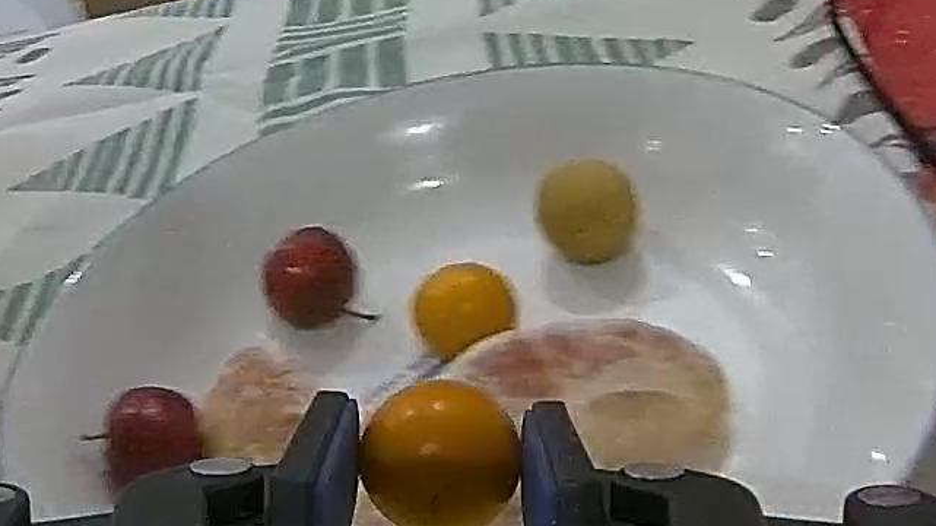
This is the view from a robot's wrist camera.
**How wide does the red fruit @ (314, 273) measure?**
Around 25 mm.

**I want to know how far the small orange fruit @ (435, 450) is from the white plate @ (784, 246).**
Around 148 mm.

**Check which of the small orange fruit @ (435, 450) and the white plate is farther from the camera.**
The white plate.

